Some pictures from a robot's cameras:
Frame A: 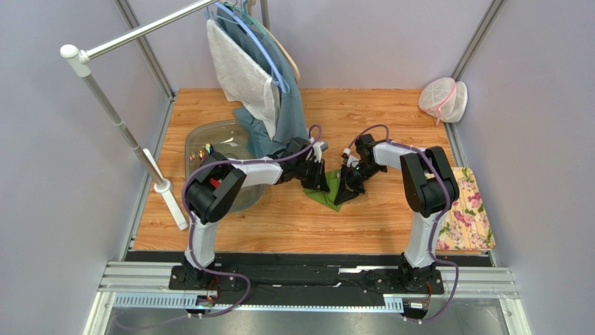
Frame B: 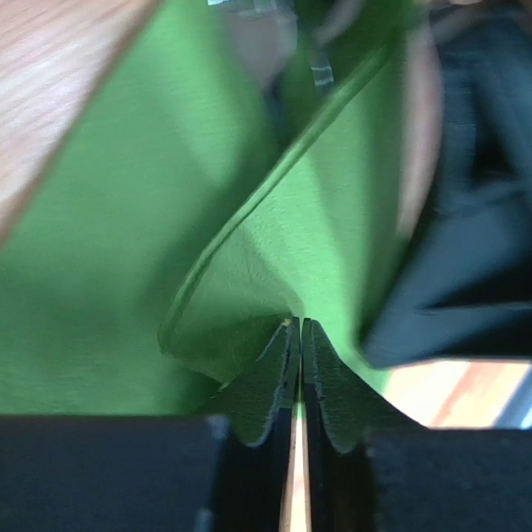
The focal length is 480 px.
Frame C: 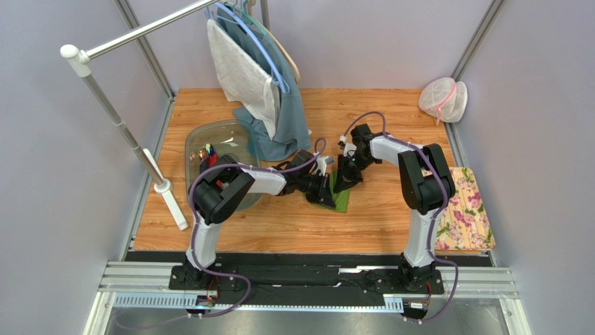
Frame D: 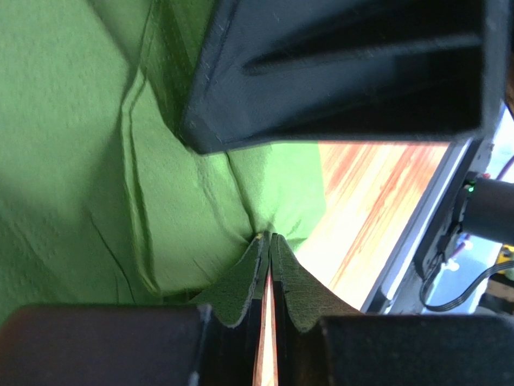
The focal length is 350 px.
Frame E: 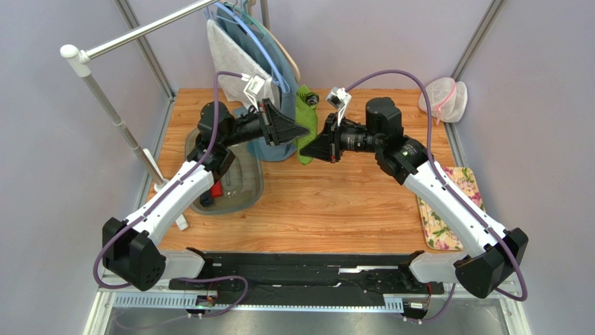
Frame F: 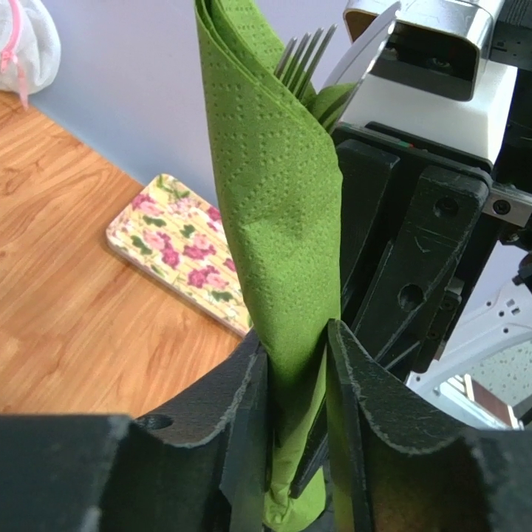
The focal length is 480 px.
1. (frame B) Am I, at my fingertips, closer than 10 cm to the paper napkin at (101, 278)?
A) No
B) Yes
B
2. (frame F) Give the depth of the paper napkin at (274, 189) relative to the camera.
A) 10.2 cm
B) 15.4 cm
A
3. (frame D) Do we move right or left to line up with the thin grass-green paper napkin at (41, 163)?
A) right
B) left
B
